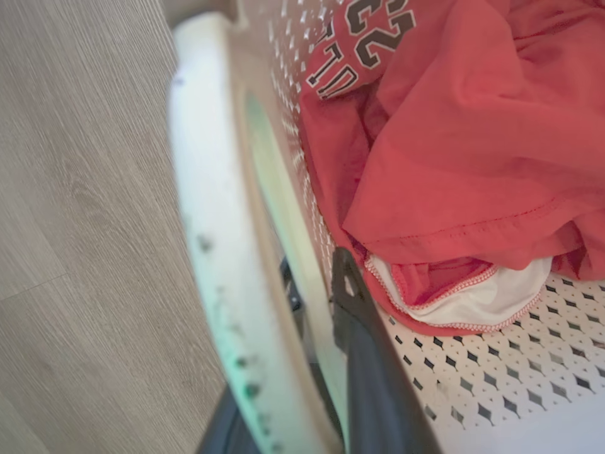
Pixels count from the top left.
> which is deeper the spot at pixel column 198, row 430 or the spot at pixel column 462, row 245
It would be the spot at pixel column 198, row 430.
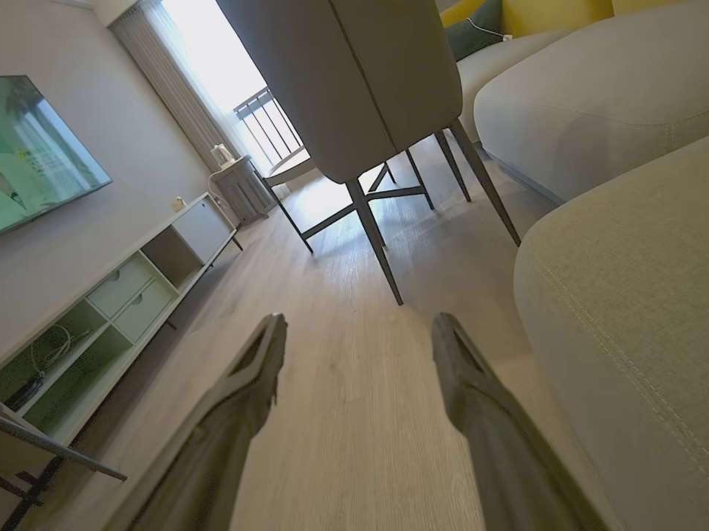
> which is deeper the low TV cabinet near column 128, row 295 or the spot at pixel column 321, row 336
It would be the low TV cabinet near column 128, row 295.
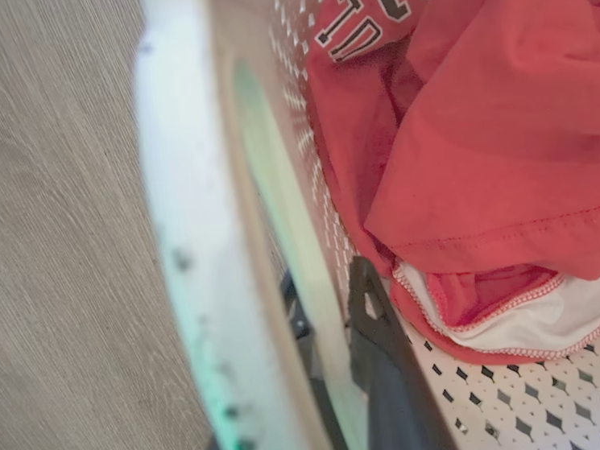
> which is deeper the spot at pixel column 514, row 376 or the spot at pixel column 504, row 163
It would be the spot at pixel column 514, row 376.
